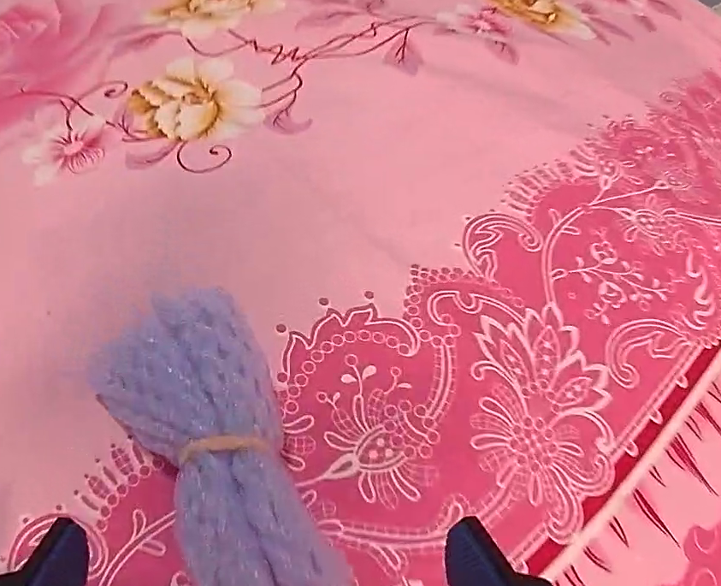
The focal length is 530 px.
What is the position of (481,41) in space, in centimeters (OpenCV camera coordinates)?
(9.6, -18.8, 35.4)

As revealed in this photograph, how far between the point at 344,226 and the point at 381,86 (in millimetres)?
120

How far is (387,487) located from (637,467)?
10.7 centimetres

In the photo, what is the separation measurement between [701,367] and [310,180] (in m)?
0.21

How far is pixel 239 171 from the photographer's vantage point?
267mm

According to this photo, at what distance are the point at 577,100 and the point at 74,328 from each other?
12.96 inches

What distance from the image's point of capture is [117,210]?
0.814 feet

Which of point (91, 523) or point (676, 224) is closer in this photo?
point (91, 523)

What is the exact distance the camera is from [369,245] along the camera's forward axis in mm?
240

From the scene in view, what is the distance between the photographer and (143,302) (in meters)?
0.22

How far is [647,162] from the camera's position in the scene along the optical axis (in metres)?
0.29

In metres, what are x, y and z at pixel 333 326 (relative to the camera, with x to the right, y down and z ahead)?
(-0.011, 0.014, 0.215)

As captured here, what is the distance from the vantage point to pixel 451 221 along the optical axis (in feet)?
0.83

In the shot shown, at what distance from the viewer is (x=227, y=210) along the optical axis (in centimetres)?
25.0

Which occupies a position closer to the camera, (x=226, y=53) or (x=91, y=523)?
(x=91, y=523)

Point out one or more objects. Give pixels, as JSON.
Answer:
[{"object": "purple foam net", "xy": [222, 475]}]

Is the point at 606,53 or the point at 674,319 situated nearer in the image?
the point at 674,319

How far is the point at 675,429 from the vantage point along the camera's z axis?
19.7 cm
